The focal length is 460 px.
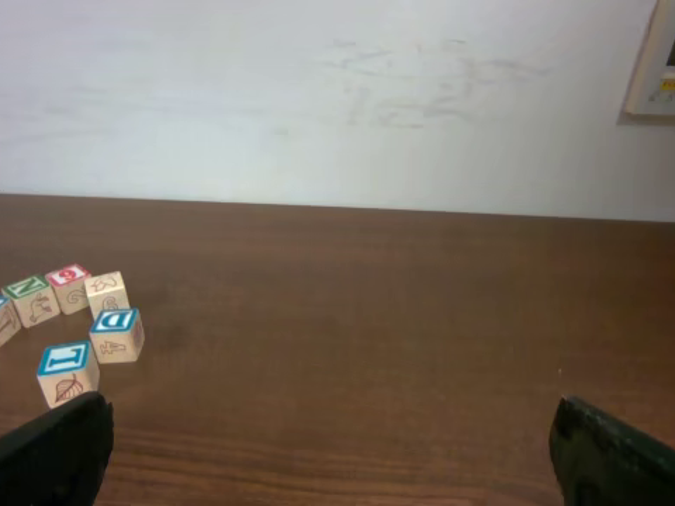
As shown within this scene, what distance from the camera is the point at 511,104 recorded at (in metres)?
0.570

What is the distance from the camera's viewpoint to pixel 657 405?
339 millimetres

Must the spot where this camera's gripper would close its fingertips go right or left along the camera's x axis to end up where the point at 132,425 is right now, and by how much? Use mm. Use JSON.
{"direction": "left", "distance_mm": 137}

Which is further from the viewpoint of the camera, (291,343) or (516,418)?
(291,343)

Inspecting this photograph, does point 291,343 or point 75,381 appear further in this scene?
point 291,343

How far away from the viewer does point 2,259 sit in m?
0.490

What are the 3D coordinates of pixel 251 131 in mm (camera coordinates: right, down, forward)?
(-115, -161, 600)

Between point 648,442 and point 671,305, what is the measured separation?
479mm

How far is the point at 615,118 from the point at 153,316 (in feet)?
1.923

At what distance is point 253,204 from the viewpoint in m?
0.648

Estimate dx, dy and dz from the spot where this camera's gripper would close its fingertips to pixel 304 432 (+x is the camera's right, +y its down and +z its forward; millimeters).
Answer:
(-20, 86, 211)

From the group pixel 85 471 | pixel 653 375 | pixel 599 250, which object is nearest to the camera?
pixel 85 471

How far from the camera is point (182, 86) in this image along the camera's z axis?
575 mm

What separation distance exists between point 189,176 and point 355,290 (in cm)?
31.9

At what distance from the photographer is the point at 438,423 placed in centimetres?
31.7

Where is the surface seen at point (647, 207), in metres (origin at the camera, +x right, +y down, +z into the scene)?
(0.425, -0.063, 0.629)

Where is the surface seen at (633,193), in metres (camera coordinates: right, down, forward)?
(0.401, -0.081, 0.621)

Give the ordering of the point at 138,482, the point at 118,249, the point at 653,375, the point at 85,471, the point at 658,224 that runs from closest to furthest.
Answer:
the point at 85,471 → the point at 138,482 → the point at 653,375 → the point at 118,249 → the point at 658,224

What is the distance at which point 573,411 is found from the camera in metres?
0.089

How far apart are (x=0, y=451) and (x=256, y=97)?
0.563m

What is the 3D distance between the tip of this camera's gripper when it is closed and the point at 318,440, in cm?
22.5

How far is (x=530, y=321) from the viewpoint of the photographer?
0.425m

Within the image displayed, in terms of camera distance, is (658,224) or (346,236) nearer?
(346,236)

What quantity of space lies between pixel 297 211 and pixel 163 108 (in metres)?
0.220

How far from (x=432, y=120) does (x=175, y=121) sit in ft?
1.104

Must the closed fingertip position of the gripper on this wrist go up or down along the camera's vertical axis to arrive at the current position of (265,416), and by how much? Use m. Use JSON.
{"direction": "down", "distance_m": 0.080}

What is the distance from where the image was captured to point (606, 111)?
56.9 cm
